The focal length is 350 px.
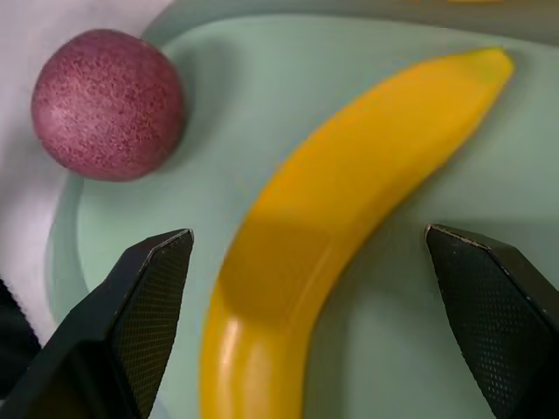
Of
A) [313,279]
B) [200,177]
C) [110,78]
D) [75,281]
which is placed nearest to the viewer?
[313,279]

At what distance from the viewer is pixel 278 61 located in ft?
0.478

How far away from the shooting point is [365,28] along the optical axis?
12.7 centimetres

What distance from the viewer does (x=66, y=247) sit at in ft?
0.652

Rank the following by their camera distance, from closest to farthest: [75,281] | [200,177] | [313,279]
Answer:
[313,279] < [200,177] < [75,281]

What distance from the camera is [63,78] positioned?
0.126m

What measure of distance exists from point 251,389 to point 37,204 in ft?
0.680

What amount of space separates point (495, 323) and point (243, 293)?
0.061 metres

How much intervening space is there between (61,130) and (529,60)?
0.521ft

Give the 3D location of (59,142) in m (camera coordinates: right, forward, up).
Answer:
(-0.084, 0.133, 0.026)

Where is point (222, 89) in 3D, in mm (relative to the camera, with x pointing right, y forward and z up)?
(-24, 158, 55)

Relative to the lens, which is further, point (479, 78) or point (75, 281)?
point (75, 281)

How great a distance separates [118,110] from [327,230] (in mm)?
93

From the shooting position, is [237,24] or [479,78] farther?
[237,24]

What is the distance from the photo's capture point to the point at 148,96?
0.442 feet

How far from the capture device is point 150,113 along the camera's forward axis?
0.136 metres

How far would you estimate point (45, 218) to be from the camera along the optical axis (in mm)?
218

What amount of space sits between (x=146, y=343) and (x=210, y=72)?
13.2cm

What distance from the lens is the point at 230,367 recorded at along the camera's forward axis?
0.096 meters

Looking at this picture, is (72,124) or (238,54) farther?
(238,54)

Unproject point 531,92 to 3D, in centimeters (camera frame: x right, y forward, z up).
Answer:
(7.3, 9.7, 3.3)

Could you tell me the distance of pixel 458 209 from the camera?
0.099 metres
